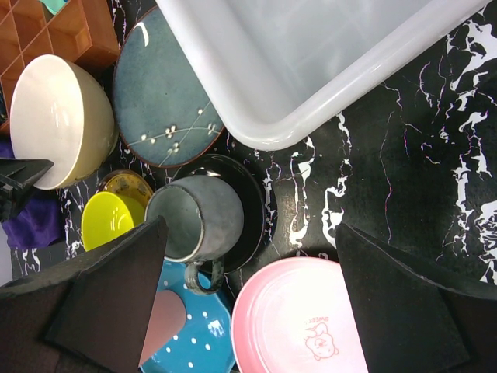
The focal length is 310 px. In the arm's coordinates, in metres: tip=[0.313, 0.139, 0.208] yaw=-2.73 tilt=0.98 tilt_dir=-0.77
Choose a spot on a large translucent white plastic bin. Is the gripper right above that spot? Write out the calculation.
Large translucent white plastic bin: at (280, 65)
Going straight down, the gripper lands at: (341, 208)
Error right in the picture ≈ -0.061 m
Error up in the picture ≈ 0.159 m
Picture right, in the arm's axes = (cos(yaw), sin(yaw)) = (cos(-2.73), sin(-2.73)) = (-0.916, -0.400)
Picture up, in the arm's axes = (-sin(yaw), cos(yaw)) = (0.400, -0.916)
Move = error right * picture right + error up * picture up = -0.061 * (-0.916, -0.400) + 0.159 * (0.400, -0.916) = (0.119, -0.121) m
Target = tip + move = (0.313, 0.139) + (0.119, -0.121) = (0.432, 0.018) m
Length of the move = sqrt(0.119^2 + (-0.121)^2) = 0.170 m
Lined up (within 0.02 m)? 0.170 >= 0.02, so no
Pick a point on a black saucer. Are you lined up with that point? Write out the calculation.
Black saucer: at (220, 166)
Going straight down, the gripper lands at: (341, 208)
Error right in the picture ≈ -0.137 m
Error up in the picture ≈ 0.049 m
Picture right, in the arm's axes = (cos(yaw), sin(yaw)) = (cos(-2.73), sin(-2.73)) = (-0.916, -0.400)
Picture up, in the arm's axes = (-sin(yaw), cos(yaw)) = (0.400, -0.916)
Move = error right * picture right + error up * picture up = -0.137 * (-0.916, -0.400) + 0.049 * (0.400, -0.916) = (0.145, 0.010) m
Target = tip + move = (0.313, 0.139) + (0.145, 0.010) = (0.458, 0.149) m
Length of the move = sqrt(0.145^2 + 0.010^2) = 0.145 m
Lined up (within 0.02 m)? 0.145 >= 0.02, so no
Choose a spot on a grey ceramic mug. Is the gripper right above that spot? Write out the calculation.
Grey ceramic mug: at (200, 209)
Going straight down, the gripper lands at: (341, 208)
Error right in the picture ≈ -0.111 m
Error up in the picture ≈ 0.003 m
Picture right, in the arm's axes = (cos(yaw), sin(yaw)) = (cos(-2.73), sin(-2.73)) = (-0.916, -0.400)
Picture up, in the arm's axes = (-sin(yaw), cos(yaw)) = (0.400, -0.916)
Move = error right * picture right + error up * picture up = -0.111 * (-0.916, -0.400) + 0.003 * (0.400, -0.916) = (0.103, 0.042) m
Target = tip + move = (0.313, 0.139) + (0.103, 0.042) = (0.416, 0.181) m
Length of the move = sqrt(0.103^2 + 0.042^2) = 0.111 m
Lined up (within 0.02 m)? 0.111 >= 0.02, so no
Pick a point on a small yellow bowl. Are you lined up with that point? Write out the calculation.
Small yellow bowl: at (111, 214)
Going straight down, the gripper lands at: (341, 208)
Error right in the picture ≈ -0.332 m
Error up in the picture ≈ -0.012 m
Picture right, in the arm's axes = (cos(yaw), sin(yaw)) = (cos(-2.73), sin(-2.73)) = (-0.916, -0.400)
Picture up, in the arm's axes = (-sin(yaw), cos(yaw)) = (0.400, -0.916)
Move = error right * picture right + error up * picture up = -0.332 * (-0.916, -0.400) + (-0.012) * (0.400, -0.916) = (0.299, 0.144) m
Target = tip + move = (0.313, 0.139) + (0.299, 0.144) = (0.612, 0.283) m
Length of the move = sqrt(0.299^2 + 0.144^2) = 0.332 m
Lined up (within 0.02 m)? 0.332 >= 0.02, so no
